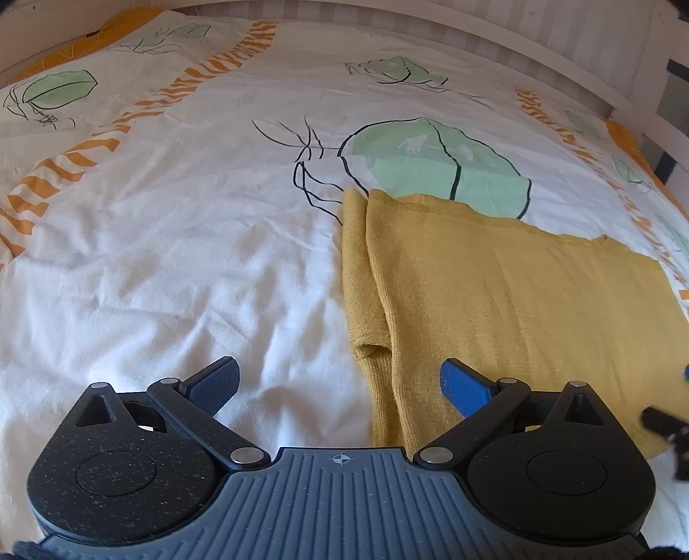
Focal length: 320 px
Query: Quick one: depth of point (519, 309), in m? Leave out the unit.
Result: 0.198
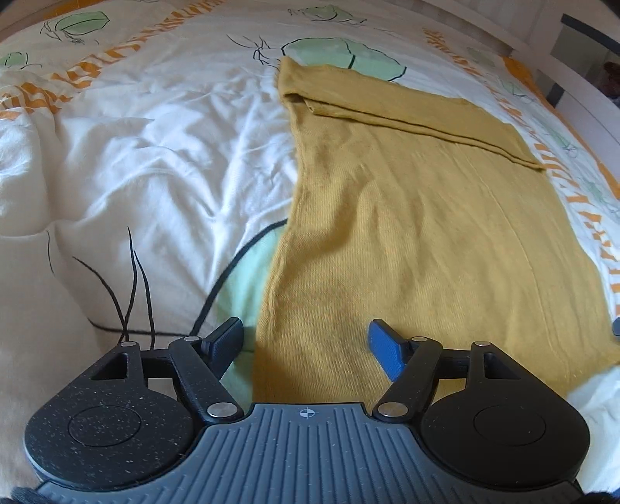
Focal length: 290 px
Query: Quick one: depth of point (395, 356), in m? Leave out the unit.
Result: 0.106
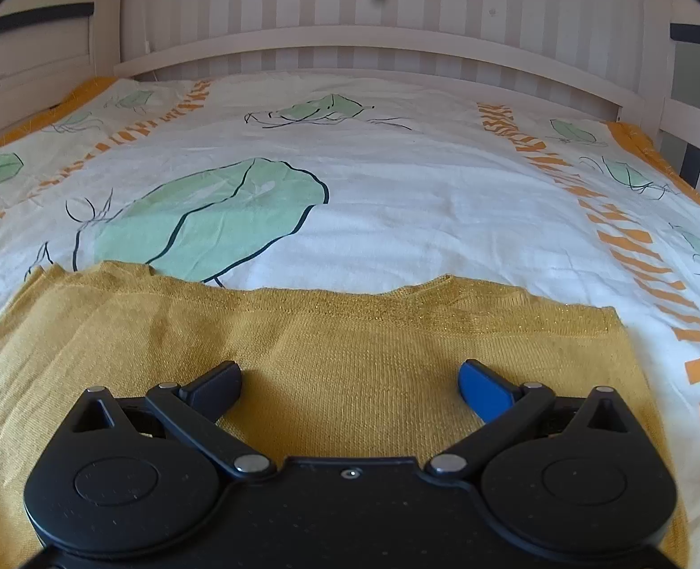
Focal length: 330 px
Query: Quick one: depth of point (419, 307), in m? Leave out the unit.
Result: 0.166
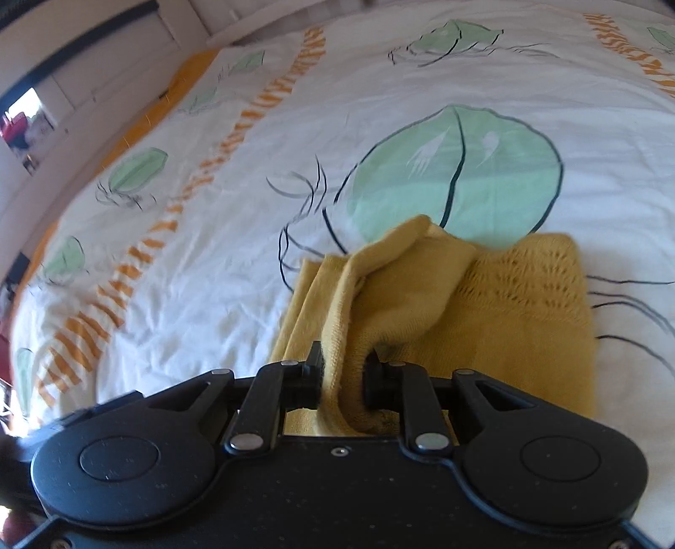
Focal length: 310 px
Query: Quick one: depth of point (302, 195), in m? Leave out the unit.
Result: 0.350
